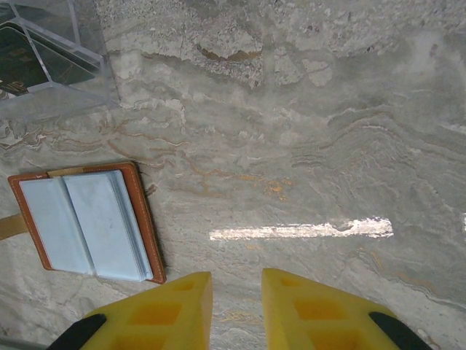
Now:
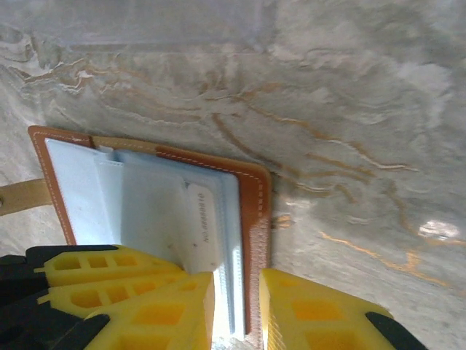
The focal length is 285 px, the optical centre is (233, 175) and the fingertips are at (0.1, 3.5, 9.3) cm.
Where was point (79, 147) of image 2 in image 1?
[42, 180]
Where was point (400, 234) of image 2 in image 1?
[196, 175]
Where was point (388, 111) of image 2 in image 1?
[169, 120]
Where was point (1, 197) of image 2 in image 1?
out of view
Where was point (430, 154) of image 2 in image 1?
[188, 134]
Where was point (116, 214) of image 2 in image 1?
[69, 217]
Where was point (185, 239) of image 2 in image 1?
[107, 215]
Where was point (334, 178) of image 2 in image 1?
[163, 156]
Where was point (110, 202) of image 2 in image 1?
[65, 210]
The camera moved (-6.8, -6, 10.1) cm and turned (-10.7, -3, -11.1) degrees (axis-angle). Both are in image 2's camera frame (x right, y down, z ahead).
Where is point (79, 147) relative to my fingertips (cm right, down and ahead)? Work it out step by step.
In image 1: (42, 180)
Lens distortion: small
Corrected for the turn = (42, 180) rotated by (10.7, 3, 11.1) degrees = (66, 92)
Shift in y = 92 - 147 = -55 px
Pixels from centre = 92 - 175 = -83 px
Depth = (focal length · move down - pixels from centre · move ahead) / shift = (285 · (-6) - (-83) · 10.1) / (-55) = (-1710 - (-838.3)) / (-55) = -871.7 / (-55) = 15.8 cm
Right of the camera = (x - centre x) · depth / focal length = (79 - 233) · 15.8 / 285 = -8.5 cm
Down from the camera = (y - centre y) · depth / focal length = (147 - 175) · 15.8 / 285 = -1.6 cm
Offset = (right, down, depth) - fingertips = (-8.5, -1.6, 15.8) - (0.1, 3.5, 9.3) = (-8.6, -5.1, 6.5) cm
Between the fingers? no
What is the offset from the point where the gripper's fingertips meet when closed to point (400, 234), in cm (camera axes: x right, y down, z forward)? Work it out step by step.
In image 1: (196, 175)
Lens distortion: small
Corrected for the turn = (196, 175) rotated by (10.7, 3, 11.1) degrees = (216, 116)
Shift in x = 216 - 400 = -184 px
Pixels from centre = 216 - 233 = -17 px
Depth = (focal length · move right - pixels from centre · move ahead) / shift = (285 · (-6.8) - (-17) · 10.1) / (-184) = (-1938 - (-171.7)) / (-184) = -1766.3 / (-184) = 9.6 cm
Right of the camera = (x - centre x) · depth / focal length = (400 - 233) · 9.6 / 285 = 5.6 cm
Down from the camera = (y - centre y) · depth / focal length = (234 - 175) · 9.6 / 285 = 2.0 cm
Offset = (right, down, depth) - fingertips = (5.6, 2.0, 9.6) - (0.1, 3.5, 9.3) = (5.5, -1.5, 0.3) cm
Between the fingers? no
